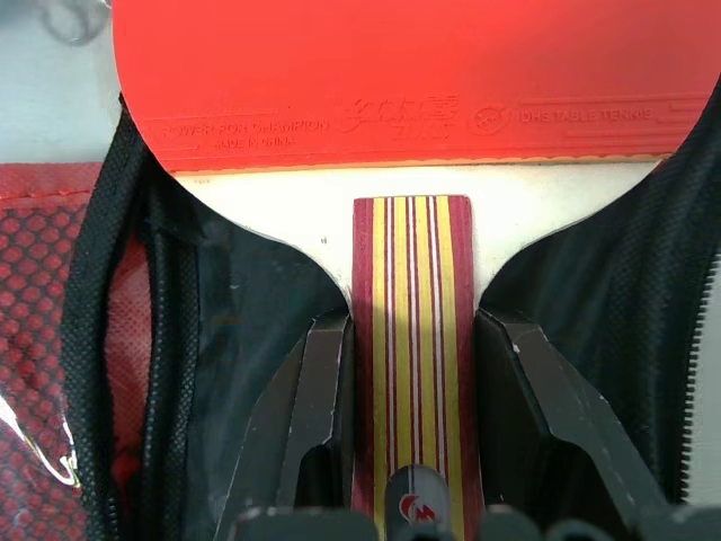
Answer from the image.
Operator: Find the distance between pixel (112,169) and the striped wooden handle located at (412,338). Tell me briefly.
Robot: They're about 8.8 centimeters apart.
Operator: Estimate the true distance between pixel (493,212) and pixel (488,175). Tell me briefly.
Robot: roughly 0.8 centimeters
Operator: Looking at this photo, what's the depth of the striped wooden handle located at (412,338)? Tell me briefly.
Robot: That's 8.4 centimeters.
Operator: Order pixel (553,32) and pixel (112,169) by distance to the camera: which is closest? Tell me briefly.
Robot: Should be pixel (553,32).
